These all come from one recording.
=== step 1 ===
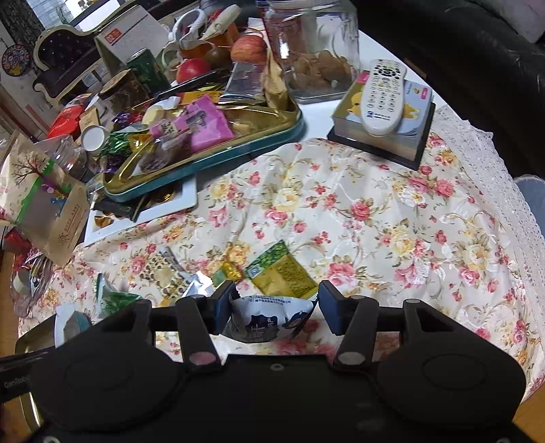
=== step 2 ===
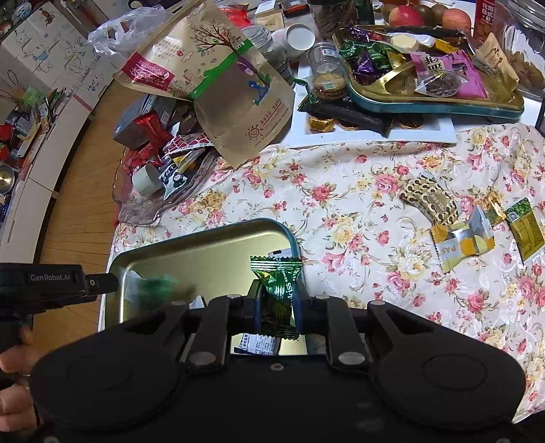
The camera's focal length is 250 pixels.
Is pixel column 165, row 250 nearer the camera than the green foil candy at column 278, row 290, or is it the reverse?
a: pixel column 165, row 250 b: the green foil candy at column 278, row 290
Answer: b
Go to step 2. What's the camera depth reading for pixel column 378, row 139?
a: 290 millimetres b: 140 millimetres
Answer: a
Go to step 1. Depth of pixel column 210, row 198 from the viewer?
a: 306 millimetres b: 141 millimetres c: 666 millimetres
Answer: a
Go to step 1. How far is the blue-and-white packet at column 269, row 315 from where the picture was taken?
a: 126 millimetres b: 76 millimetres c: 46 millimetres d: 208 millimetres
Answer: a
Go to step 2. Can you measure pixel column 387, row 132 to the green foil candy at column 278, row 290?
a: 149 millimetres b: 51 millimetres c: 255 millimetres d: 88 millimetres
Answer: c
